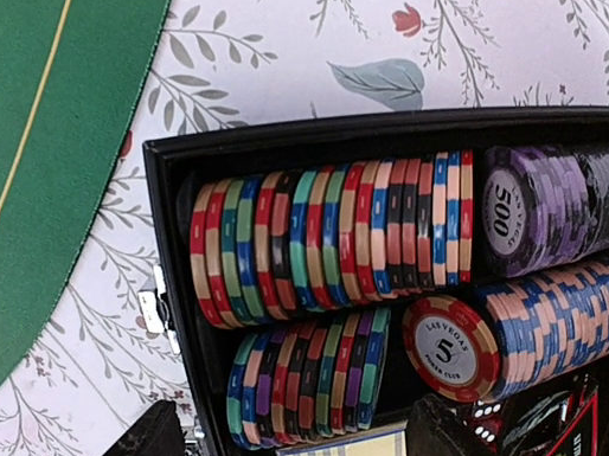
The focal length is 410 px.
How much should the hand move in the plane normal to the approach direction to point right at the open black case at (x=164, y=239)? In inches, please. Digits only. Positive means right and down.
-1.2, -1.6
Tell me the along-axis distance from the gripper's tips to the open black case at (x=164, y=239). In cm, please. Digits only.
2.1
